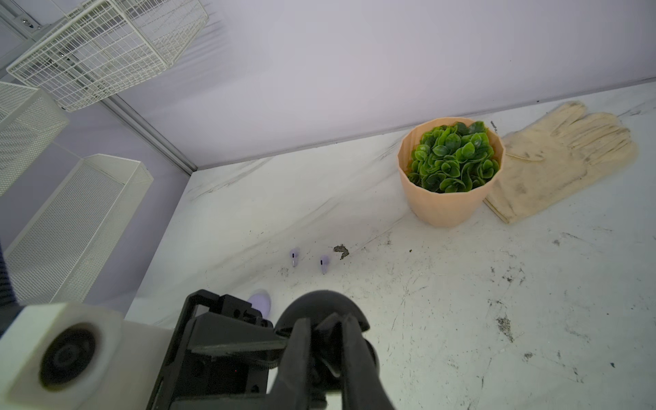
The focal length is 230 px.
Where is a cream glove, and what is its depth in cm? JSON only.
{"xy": [568, 150], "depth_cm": 38.3}
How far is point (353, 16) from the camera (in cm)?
39.7
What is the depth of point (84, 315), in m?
0.096
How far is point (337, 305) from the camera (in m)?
0.109
